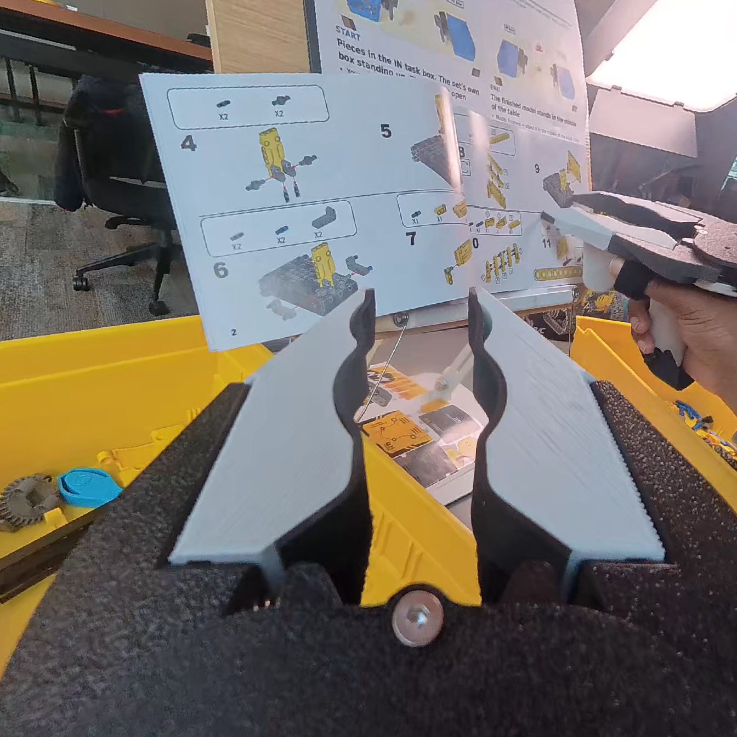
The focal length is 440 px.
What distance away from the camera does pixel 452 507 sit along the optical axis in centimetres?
35.8

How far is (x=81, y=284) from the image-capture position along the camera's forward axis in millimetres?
2104

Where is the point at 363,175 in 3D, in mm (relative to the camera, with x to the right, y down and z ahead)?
(1, -104, 231)

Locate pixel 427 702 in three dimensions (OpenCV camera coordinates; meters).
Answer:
(0.007, 0.034, 0.048)

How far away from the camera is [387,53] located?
258 mm

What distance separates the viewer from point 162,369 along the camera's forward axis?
0.352m

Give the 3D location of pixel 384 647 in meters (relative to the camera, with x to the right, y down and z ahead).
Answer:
(0.003, 0.031, 0.052)

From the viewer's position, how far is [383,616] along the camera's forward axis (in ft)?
0.181

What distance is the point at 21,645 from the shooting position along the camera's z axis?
63 millimetres

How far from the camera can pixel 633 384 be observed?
378mm

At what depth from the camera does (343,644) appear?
53 mm

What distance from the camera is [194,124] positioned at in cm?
19.2
